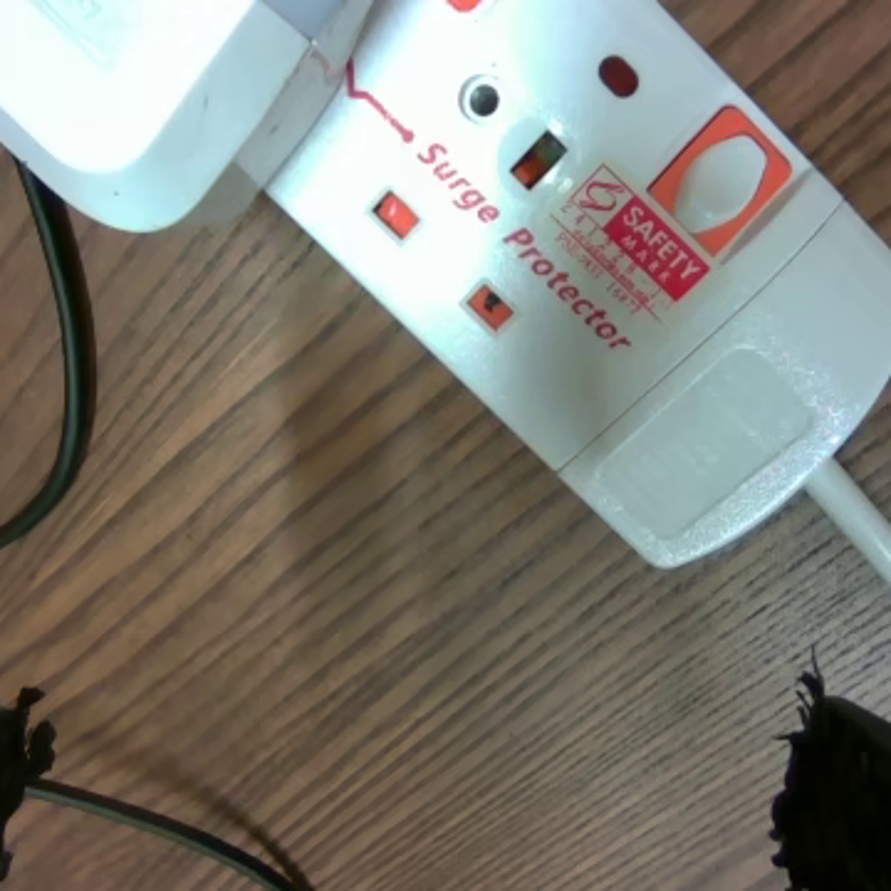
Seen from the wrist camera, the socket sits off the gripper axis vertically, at 4.2 cm up.
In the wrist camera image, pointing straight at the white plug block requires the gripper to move up.
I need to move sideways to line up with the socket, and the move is 3.4 cm to the right.
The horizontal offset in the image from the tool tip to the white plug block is 3.6 cm to the left.
